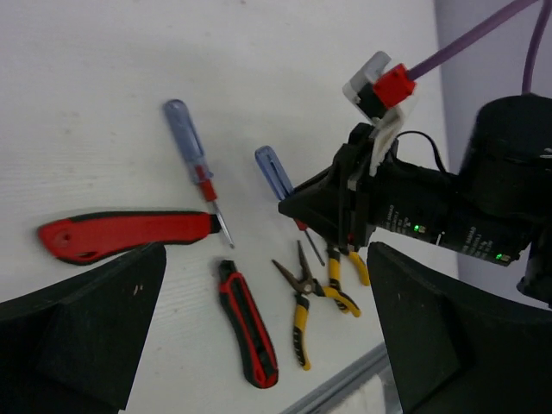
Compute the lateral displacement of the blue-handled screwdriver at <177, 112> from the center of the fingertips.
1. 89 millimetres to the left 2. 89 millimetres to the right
1.
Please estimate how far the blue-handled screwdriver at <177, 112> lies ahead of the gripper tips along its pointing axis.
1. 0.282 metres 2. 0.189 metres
2.
